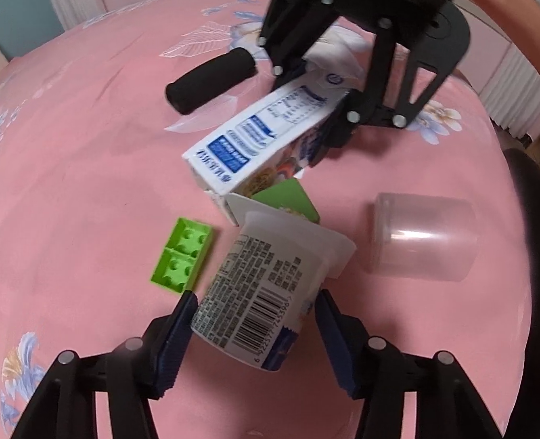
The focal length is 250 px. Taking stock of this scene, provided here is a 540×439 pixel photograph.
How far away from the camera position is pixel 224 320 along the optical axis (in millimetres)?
85

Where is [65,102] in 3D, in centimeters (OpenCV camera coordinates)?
(-28.5, -17.4, 23.0)

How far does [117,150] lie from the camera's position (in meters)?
0.18

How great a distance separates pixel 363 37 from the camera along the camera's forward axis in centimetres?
27.2

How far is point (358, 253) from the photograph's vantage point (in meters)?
0.14

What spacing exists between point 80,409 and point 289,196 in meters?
0.14

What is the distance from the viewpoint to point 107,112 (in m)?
0.21

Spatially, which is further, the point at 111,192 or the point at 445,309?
the point at 111,192

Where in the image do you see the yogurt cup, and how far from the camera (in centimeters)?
(268, 289), 8.8 centimeters

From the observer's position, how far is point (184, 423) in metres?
0.10

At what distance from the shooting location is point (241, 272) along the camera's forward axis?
91 mm

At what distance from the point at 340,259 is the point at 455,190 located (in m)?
0.12

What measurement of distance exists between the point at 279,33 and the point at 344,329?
17.7cm

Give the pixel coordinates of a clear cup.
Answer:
(423,243)

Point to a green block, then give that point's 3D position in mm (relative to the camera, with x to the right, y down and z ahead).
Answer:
(182, 260), at (-49, 22, 130)

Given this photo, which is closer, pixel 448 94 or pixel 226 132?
pixel 226 132

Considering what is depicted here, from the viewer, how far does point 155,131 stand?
0.617 feet

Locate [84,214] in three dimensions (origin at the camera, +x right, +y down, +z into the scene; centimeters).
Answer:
(-14.5, -0.6, 15.4)

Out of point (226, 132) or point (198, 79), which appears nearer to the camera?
point (226, 132)

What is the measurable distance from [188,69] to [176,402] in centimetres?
30.1
